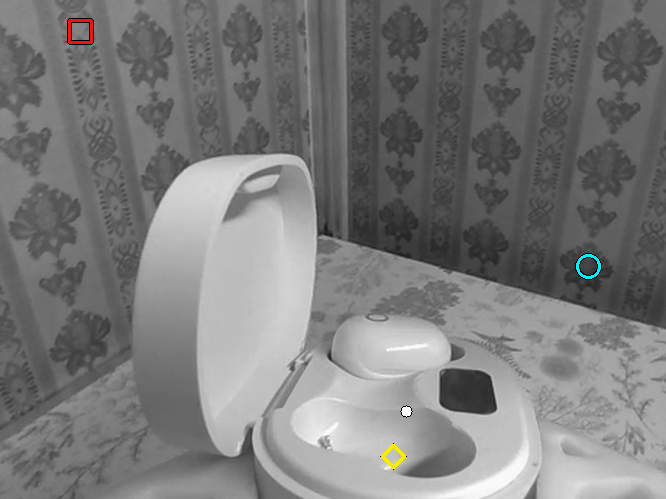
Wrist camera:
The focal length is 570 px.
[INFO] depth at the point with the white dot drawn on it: 81 millimetres
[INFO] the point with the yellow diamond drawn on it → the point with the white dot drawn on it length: 7 millimetres
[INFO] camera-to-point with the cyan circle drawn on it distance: 712 millimetres
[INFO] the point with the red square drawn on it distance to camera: 529 millimetres
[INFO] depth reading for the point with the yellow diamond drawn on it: 78 millimetres
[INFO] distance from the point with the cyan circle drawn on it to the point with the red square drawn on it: 632 millimetres
